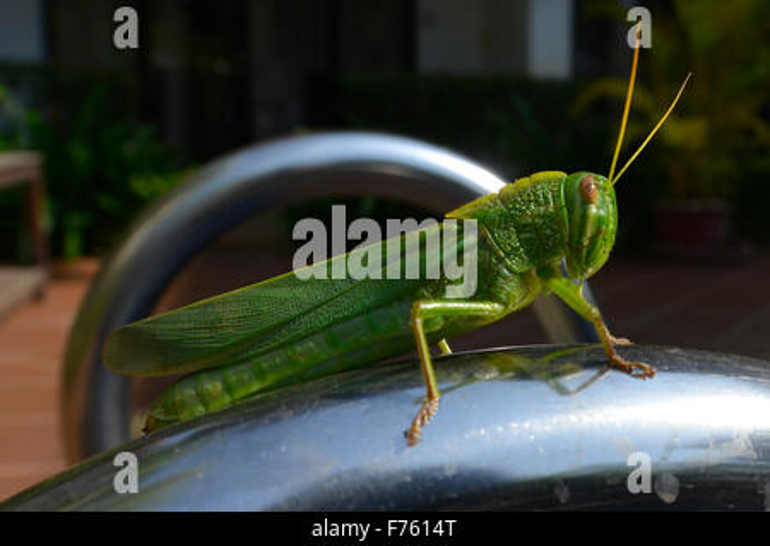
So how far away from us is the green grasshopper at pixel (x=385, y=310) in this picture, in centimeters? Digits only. 17.8
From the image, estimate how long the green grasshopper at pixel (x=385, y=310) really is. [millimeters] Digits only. 80
